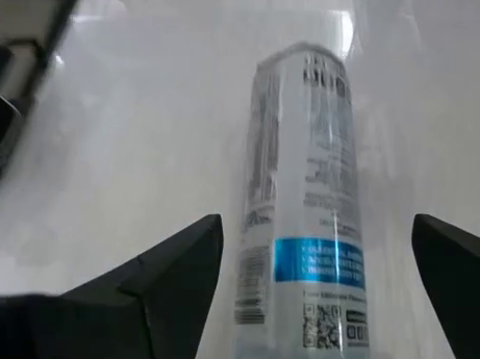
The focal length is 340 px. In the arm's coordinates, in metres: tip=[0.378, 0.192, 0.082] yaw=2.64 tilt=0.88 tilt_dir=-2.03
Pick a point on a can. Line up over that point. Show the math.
Can: pixel (300, 306)
Going straight down, the gripper lands at: (318, 251)
Gap right in the image ≈ -0.006 m
Gap up in the image ≈ -0.019 m
Image right, in the arm's axes = (cos(yaw), sin(yaw)) = (cos(2.64), sin(2.64)) = (-0.877, 0.481)
Image up, in the arm's axes = (-sin(yaw), cos(yaw)) = (-0.481, -0.877)
Move = gap right × image right + gap up × image up = -0.006 × (-0.877, 0.481) + (-0.019) × (-0.481, -0.877) = (0.014, 0.014) m
Target = tip + move = (0.378, 0.192) + (0.014, 0.014) = (0.392, 0.206) m
Distance to move = √(0.014² + 0.014²) = 0.01980 m
Lined up to begin with (within 0.02 m)? 0.01980 < 0.02, so yes
